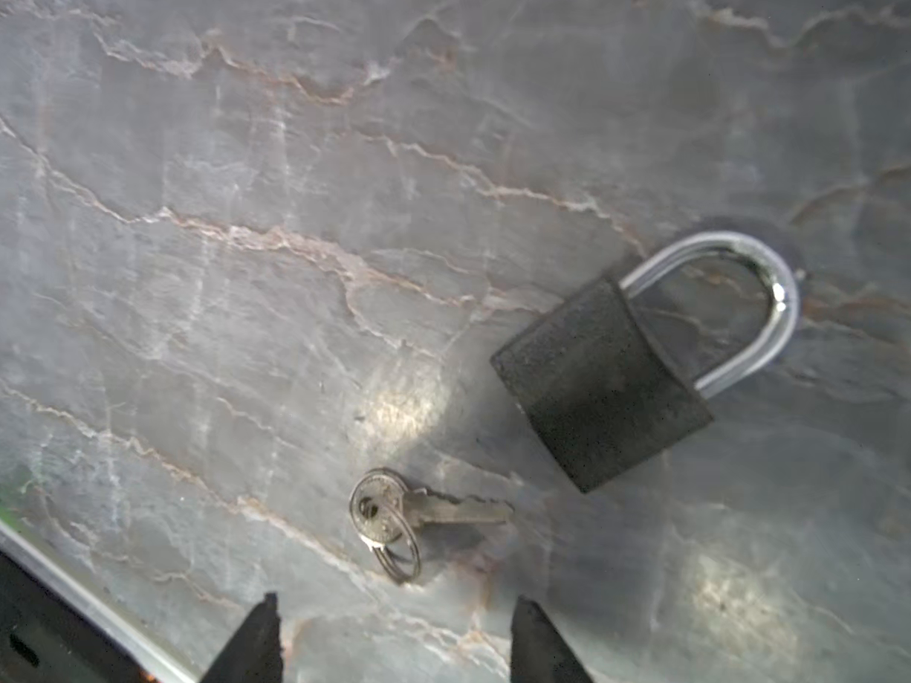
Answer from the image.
1. How wide does the grey padlock at column 607, row 402 measure?
a) 19.2 cm
b) 2.9 cm
c) 5.4 cm
d) 10.2 cm
b) 2.9 cm
2. hey which is further back, the small silver key at column 389, row 510 or the grey padlock at column 607, row 402
a) the small silver key
b) the grey padlock
a) the small silver key
3. Based on this photo, what's the distance between the small silver key at column 389, row 510 and the grey padlock at column 607, row 402?
a) 10.9 cm
b) 6.0 cm
c) 19.9 cm
d) 3.3 cm
b) 6.0 cm
